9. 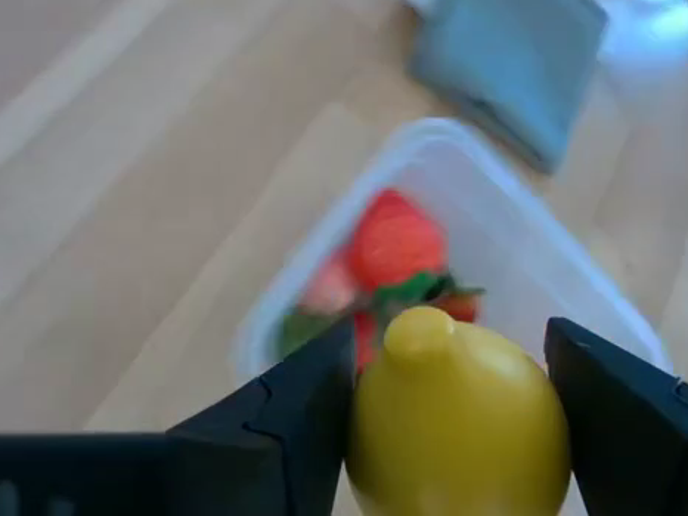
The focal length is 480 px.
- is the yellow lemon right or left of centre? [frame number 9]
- right
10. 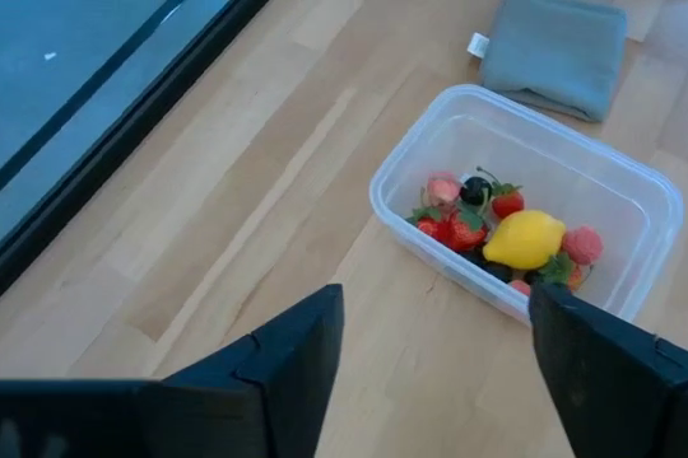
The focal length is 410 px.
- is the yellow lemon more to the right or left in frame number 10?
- right
